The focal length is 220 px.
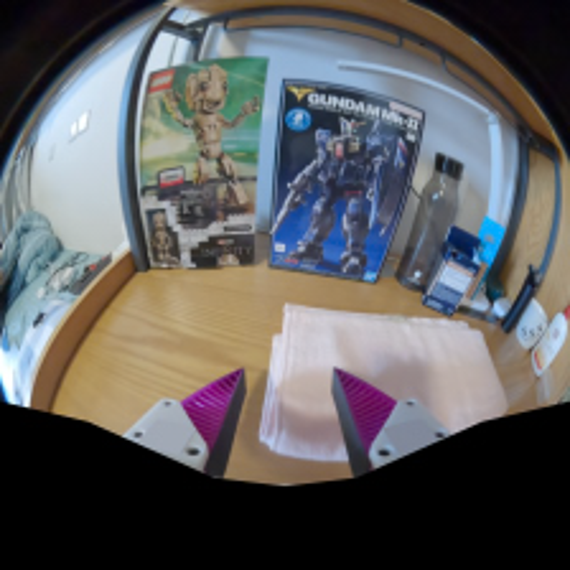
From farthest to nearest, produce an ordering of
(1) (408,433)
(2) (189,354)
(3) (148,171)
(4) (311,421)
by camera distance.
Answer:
(3) (148,171) → (2) (189,354) → (4) (311,421) → (1) (408,433)

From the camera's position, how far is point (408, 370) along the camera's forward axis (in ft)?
0.726

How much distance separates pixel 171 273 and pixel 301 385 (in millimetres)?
284

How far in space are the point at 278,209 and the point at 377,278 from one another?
0.205 m

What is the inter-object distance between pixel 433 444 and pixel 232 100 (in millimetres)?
392

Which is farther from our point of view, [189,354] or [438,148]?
[438,148]

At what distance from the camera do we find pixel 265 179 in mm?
419

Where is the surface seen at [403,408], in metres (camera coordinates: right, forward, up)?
(0.060, 0.088, -0.063)

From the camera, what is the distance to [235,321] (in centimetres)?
28.2

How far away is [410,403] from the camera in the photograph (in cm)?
9.1

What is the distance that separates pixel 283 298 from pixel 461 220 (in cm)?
49.9

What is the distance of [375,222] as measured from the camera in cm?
30.2

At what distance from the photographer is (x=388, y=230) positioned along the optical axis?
0.306 meters

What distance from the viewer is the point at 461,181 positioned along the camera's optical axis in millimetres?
319

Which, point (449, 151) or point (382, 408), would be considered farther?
point (449, 151)

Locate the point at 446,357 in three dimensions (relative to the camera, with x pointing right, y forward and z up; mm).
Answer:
(222, 233, -101)

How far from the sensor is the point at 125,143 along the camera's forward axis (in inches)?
8.26

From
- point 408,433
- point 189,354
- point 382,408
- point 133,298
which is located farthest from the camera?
point 133,298

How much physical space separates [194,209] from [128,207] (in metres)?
0.118

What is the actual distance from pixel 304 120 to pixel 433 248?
0.288 meters

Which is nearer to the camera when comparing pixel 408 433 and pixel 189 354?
pixel 408 433

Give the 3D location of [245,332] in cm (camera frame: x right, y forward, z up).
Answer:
(-5.0, 27.1, -5.9)

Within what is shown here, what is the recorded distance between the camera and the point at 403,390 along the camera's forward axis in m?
0.199
